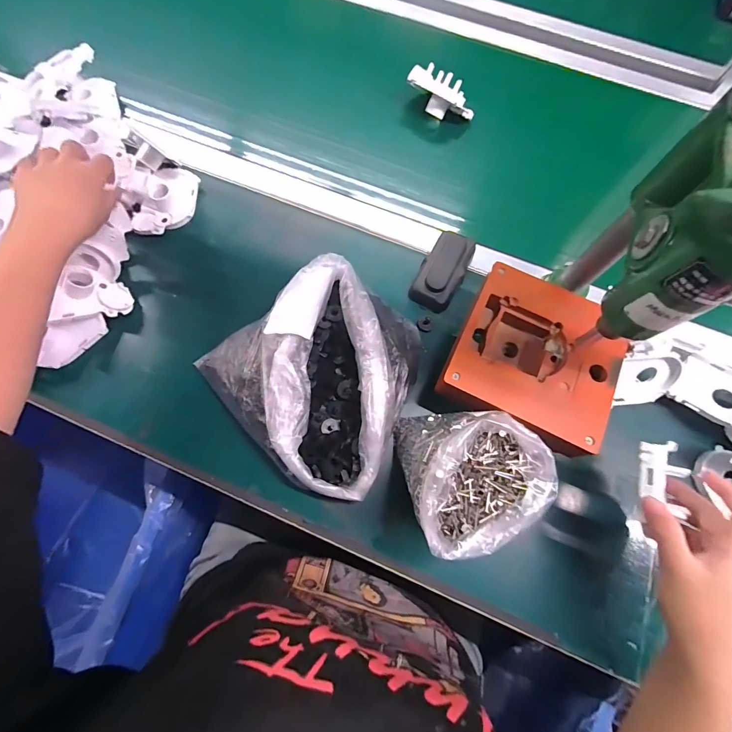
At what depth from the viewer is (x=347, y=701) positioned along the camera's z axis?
0.228 m

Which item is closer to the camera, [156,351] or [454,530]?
[454,530]

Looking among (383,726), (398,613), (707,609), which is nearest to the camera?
(383,726)

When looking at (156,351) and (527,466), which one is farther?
(156,351)

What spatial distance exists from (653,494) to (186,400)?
0.438 meters

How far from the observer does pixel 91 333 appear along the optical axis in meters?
0.423

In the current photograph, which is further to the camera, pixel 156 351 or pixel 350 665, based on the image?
pixel 156 351

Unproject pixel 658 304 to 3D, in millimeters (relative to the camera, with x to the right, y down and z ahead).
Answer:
(182, -40, 240)

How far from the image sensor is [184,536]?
23.36 inches

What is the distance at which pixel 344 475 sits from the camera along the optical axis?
0.385 meters

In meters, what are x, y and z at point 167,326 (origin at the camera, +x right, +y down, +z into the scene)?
(-0.231, -0.048, 0.439)

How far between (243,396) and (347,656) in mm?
233

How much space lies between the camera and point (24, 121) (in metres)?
0.452

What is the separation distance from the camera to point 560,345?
38.8 centimetres

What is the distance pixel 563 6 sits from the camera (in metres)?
1.451

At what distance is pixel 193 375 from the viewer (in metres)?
0.424

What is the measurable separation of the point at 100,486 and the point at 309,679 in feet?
2.373

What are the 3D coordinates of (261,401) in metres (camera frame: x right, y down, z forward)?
(-0.106, 0.034, 0.385)

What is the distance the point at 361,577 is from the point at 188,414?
0.252 meters

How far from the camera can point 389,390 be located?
0.381m

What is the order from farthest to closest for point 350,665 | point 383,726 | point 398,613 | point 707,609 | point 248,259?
point 248,259
point 398,613
point 707,609
point 350,665
point 383,726

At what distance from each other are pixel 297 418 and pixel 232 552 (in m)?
0.241

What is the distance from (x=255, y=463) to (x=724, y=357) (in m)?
0.543
